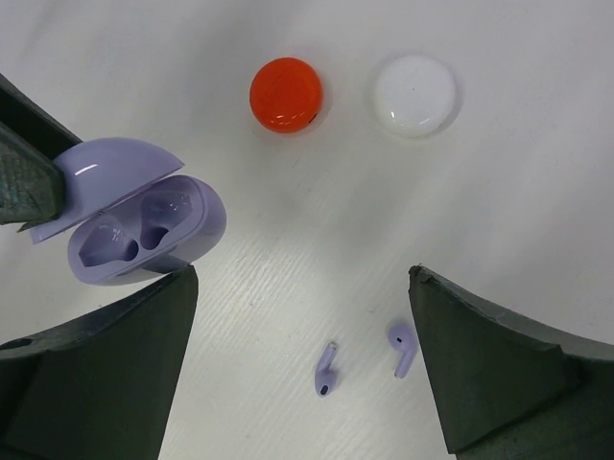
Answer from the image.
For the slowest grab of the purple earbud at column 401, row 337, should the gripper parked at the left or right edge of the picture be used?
left
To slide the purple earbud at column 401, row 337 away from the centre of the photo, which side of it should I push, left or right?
left
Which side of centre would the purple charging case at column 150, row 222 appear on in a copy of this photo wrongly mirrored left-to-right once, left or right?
right
